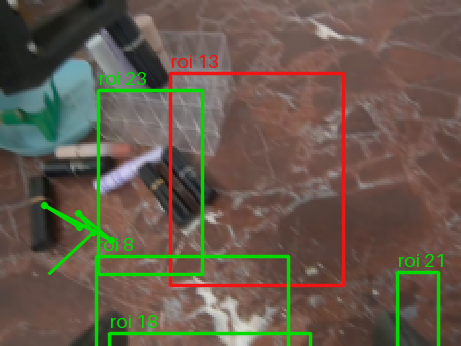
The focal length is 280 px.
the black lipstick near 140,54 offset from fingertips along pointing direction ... 15.7 cm
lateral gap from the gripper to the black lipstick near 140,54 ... left 8.2 cm
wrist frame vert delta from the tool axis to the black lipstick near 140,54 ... up 6.4 cm
